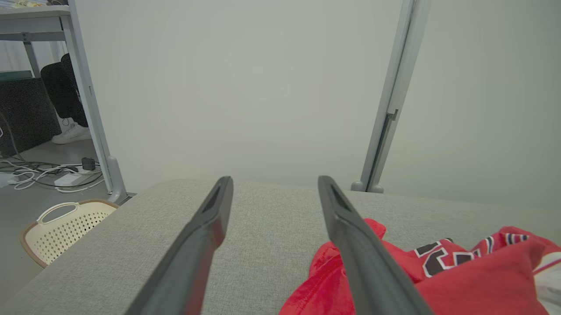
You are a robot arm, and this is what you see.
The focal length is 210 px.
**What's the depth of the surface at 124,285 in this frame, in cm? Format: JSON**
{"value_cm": 23.4}

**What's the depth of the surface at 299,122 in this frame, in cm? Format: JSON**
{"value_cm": 71.4}

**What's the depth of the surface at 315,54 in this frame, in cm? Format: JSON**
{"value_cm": 62.9}

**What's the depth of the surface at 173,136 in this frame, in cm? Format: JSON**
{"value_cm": 77.3}

